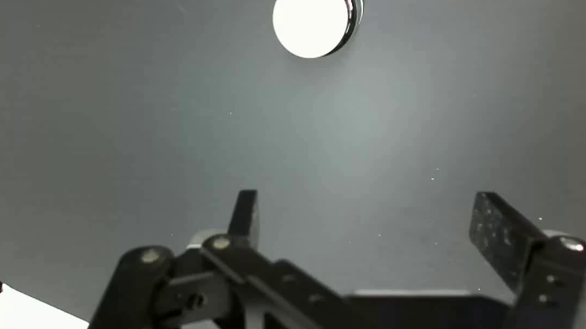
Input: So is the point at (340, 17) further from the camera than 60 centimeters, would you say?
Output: no
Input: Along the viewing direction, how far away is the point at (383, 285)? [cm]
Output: About 51.2 centimeters from the camera.
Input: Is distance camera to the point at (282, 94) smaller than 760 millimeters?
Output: yes
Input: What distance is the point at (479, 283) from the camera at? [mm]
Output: That's 479 millimeters.
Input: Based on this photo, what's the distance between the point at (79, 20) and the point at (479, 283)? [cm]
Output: That's roughly 56.1 centimeters.
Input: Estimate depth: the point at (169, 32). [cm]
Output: Depth: 43.8 centimeters.
